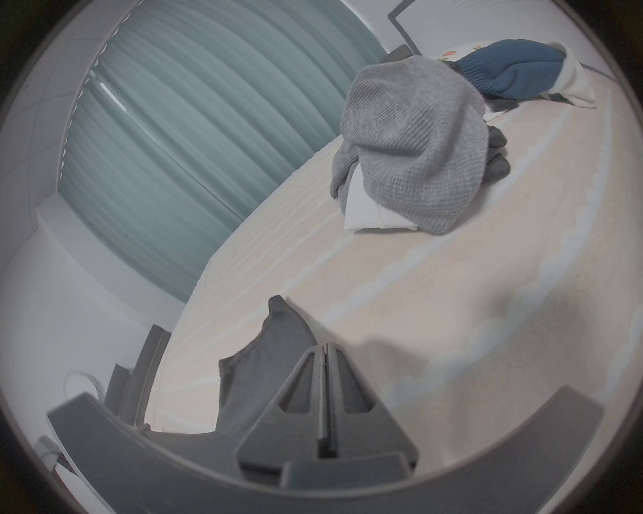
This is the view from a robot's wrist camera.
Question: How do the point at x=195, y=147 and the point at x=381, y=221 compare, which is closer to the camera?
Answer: The point at x=381, y=221.

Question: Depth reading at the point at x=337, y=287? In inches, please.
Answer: 6.5in.

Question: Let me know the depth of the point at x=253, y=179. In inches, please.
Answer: 49.6in.

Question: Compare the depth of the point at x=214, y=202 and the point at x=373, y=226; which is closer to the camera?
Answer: The point at x=373, y=226.

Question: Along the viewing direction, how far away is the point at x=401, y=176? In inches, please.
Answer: 4.1in.

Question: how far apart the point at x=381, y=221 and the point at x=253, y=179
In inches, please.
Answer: 54.6in.

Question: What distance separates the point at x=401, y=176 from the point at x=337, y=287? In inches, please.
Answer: 4.3in.

